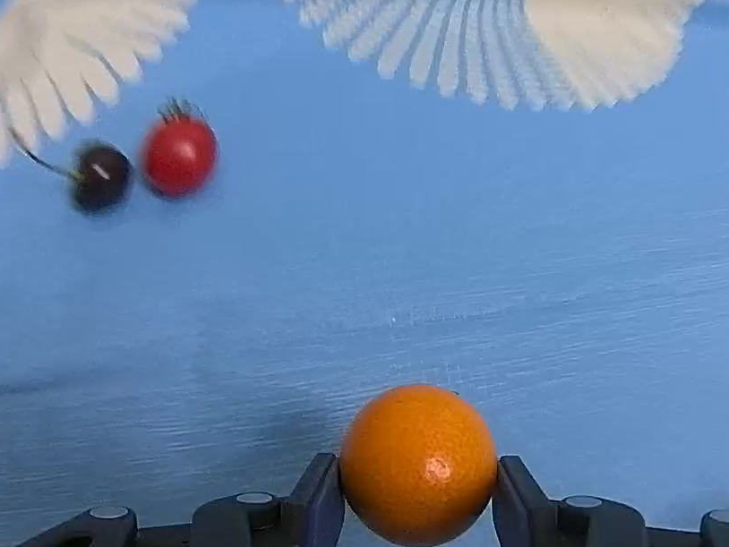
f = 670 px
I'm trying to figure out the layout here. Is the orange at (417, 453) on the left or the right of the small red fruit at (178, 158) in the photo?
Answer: Right.
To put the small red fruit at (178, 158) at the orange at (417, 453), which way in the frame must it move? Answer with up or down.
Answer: Down.
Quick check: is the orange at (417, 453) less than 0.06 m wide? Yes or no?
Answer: Yes.
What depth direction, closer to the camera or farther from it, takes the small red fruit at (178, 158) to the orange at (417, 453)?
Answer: Closer.
